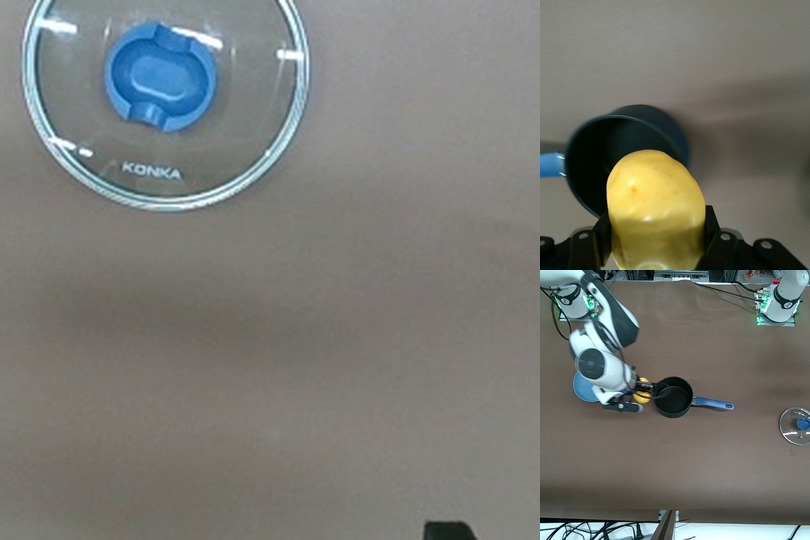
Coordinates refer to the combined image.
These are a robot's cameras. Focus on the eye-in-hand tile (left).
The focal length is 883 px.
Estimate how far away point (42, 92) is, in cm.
53.0
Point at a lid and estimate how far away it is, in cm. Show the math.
Pixel: (166, 67)
Edge pixels: (24, 68), (307, 68)
Apparent span = 307 - 24 = 283 px
Physical span ≈ 16.9 cm
Depth = focal length × physical span / apparent span = 883 × 16.9 / 283 = 52.7 cm
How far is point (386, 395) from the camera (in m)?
0.581
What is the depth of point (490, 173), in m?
0.548
